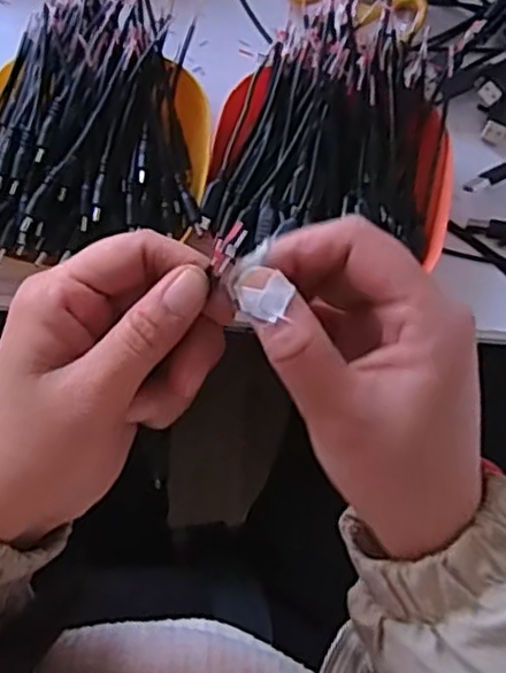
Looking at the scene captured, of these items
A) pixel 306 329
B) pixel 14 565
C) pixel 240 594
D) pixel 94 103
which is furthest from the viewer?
pixel 240 594

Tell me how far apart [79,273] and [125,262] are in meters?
0.017

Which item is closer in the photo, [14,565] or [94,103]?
[14,565]

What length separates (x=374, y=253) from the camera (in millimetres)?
256

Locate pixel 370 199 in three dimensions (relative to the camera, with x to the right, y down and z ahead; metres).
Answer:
(0.065, -0.078, 0.419)

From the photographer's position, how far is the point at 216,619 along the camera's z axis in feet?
1.358

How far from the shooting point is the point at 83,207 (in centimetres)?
38.7

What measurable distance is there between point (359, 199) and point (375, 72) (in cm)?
7.6

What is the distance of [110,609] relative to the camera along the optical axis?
0.392 metres

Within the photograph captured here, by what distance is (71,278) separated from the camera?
262mm

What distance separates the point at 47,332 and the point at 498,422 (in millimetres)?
350

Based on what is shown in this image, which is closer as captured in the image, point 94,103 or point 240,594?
point 94,103

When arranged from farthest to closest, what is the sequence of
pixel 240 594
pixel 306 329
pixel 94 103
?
1. pixel 240 594
2. pixel 94 103
3. pixel 306 329

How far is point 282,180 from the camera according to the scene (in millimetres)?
410

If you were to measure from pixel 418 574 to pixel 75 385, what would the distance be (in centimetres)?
13.5

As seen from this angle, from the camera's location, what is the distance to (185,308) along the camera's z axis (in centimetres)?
26.4

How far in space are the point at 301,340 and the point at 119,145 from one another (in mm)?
208

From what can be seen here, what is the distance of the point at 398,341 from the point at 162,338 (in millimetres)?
80

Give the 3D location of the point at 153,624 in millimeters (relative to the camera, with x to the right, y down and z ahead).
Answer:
(-51, 140, 385)

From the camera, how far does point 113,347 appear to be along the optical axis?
0.847ft

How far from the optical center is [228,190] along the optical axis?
415 millimetres

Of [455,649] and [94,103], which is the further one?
[94,103]

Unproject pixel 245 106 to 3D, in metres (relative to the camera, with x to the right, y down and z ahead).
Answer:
(-0.005, -0.137, 0.429)
